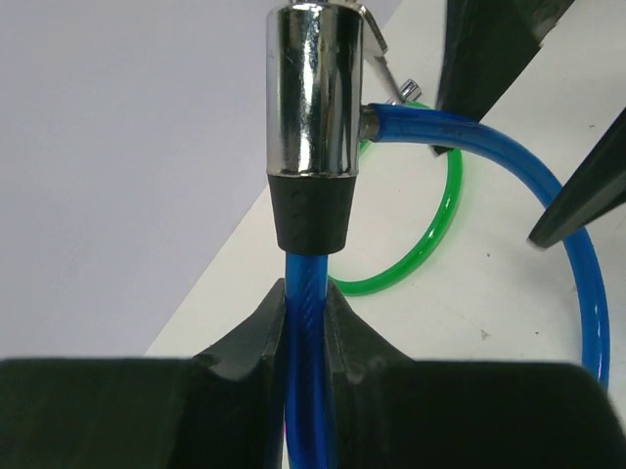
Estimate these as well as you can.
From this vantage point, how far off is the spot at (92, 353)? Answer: That's 573 millimeters.
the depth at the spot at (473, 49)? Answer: About 127 millimeters.
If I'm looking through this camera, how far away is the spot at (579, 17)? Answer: Estimated at 333 millimeters.
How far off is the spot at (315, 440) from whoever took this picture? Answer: 104 millimeters, roughly.
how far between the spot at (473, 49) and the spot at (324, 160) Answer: It comes to 76 millimeters.
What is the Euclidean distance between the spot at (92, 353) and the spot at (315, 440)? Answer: About 591 millimeters, straight-line.
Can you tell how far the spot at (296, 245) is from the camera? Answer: 102 millimeters or so.
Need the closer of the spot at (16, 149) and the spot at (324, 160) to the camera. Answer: Looks like the spot at (324, 160).
